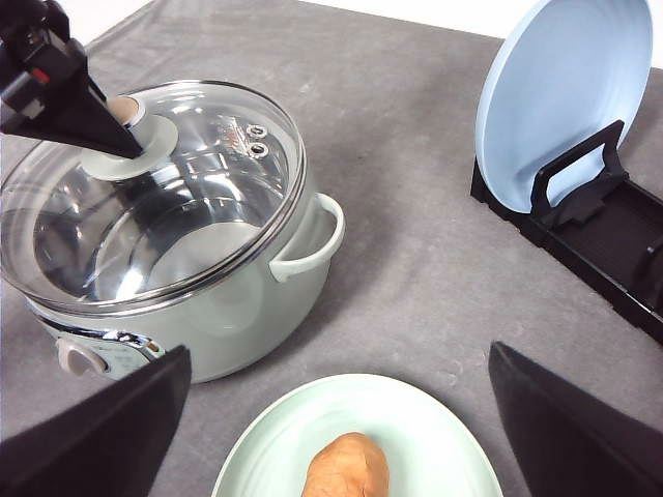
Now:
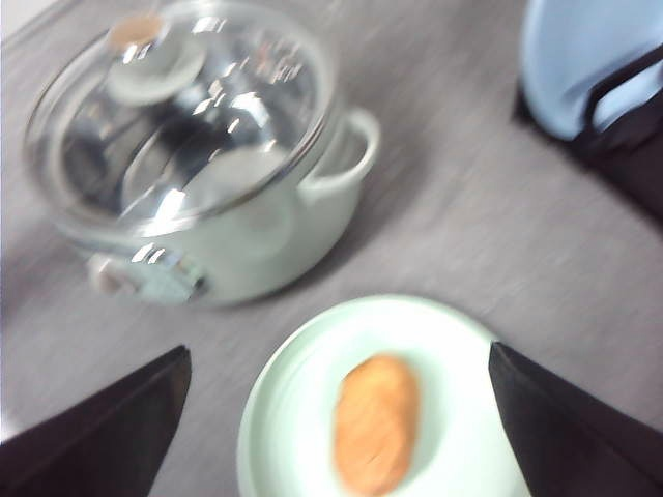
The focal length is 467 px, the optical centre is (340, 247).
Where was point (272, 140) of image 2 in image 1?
[248, 214]
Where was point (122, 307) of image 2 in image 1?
[86, 384]
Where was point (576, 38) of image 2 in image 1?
[524, 126]
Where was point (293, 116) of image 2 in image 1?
[268, 191]
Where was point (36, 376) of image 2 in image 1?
out of view
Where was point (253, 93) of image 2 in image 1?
[228, 169]
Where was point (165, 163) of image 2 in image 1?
[138, 238]
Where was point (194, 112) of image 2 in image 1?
[169, 188]
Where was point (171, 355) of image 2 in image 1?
on the gripper
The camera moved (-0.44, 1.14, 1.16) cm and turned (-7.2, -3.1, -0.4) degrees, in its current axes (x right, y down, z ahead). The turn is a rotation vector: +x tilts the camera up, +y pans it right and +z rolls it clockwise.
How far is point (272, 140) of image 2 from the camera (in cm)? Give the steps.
Same point in image 1: (248, 214)
Lens distortion: small
Without the rotation = (248, 214) rotated by (7.2, 3.1, 0.4) degrees = (273, 154)
Disparity in y = 154 − 140 = 14 px
Pixels from centre = 154 − 247 = -93 px
Depth = (focal length × move down − pixels from centre × move ahead) ÷ disparity = (467 × 1.14 − (-93) × 1.16) ÷ 14 = (532.38 − (-107.88)) ÷ 14 = 640.26 ÷ 14 = 45.7 cm
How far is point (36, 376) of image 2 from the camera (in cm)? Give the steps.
Same point in image 1: out of view, so can't triangulate
Depth by eye ≈ 40.8 cm
